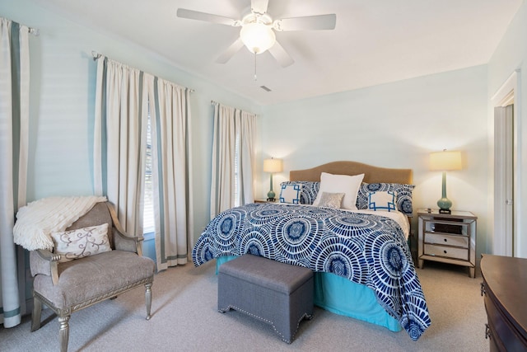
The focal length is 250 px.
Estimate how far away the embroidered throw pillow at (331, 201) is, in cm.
345.5
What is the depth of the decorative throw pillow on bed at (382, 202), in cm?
333.4
